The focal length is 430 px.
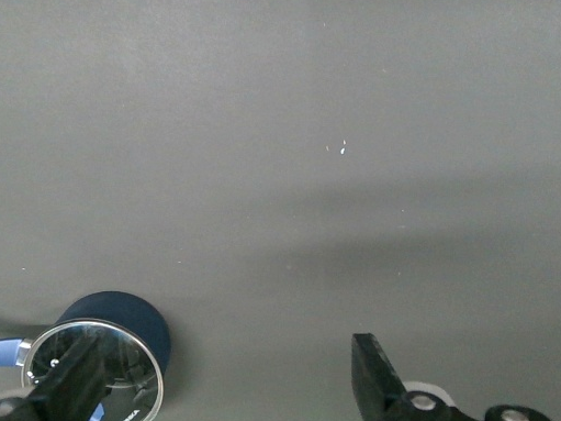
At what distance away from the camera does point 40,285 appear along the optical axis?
556 millimetres

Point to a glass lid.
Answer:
(115, 351)

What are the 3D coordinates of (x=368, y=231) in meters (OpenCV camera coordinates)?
(0.113, 0.027, 0.560)

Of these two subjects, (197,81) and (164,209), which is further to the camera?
(164,209)

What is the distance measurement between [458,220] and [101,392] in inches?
20.00

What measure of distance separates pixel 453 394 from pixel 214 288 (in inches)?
15.06

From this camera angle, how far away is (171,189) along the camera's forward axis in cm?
53.1

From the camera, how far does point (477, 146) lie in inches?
21.15

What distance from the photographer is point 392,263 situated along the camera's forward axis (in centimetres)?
57.4

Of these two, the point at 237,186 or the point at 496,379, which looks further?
the point at 496,379

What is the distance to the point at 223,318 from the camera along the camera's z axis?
58.4 centimetres

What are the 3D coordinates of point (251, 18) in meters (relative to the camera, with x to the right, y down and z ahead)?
(-0.033, -0.221, 0.481)

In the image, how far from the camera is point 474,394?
0.638 meters

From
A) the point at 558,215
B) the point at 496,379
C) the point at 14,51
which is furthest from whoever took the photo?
the point at 496,379

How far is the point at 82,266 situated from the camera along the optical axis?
0.552 meters

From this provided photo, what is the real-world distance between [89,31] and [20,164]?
186 mm

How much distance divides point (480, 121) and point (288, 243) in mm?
280

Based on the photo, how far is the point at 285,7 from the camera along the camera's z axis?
0.480m
